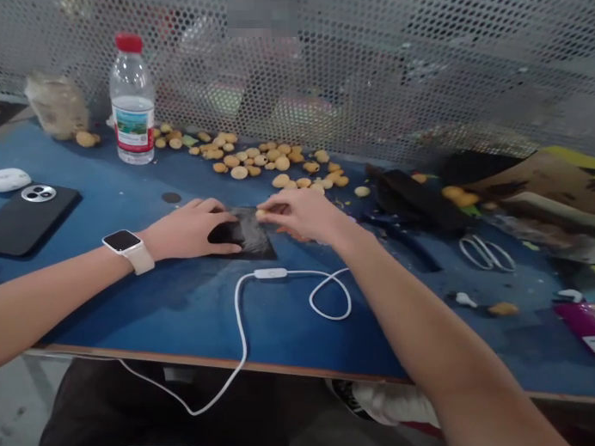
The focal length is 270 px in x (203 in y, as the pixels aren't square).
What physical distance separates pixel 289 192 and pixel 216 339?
0.935 ft

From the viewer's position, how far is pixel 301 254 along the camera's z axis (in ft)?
1.393

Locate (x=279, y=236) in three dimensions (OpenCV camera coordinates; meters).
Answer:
(-0.028, 0.028, 0.437)

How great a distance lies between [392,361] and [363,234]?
0.666 feet

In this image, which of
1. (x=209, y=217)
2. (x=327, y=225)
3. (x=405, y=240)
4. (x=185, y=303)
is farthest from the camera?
(x=405, y=240)

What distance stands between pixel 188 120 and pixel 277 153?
0.538m

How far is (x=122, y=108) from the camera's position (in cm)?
35.7

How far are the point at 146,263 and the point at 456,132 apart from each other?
3.200 feet

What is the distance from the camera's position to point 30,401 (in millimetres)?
569

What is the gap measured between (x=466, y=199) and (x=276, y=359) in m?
0.589

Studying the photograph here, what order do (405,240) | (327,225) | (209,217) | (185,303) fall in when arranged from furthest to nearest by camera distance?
1. (405,240)
2. (327,225)
3. (209,217)
4. (185,303)

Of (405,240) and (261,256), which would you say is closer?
(261,256)

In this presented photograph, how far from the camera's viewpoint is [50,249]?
0.259 m

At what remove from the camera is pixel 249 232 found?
41.9 centimetres

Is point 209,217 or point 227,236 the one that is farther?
point 227,236

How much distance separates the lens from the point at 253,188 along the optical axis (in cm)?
51.2

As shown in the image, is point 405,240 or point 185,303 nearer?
point 185,303

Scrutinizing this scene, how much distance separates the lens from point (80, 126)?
428 millimetres

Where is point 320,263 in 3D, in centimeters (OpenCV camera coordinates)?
(3.1, 8.0, 42.7)

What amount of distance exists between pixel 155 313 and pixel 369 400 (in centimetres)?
102.4

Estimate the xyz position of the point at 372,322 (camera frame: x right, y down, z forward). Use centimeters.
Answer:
(9.3, 17.3, 38.2)

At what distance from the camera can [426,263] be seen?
1.719ft

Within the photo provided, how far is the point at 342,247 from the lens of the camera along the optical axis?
1.228 ft
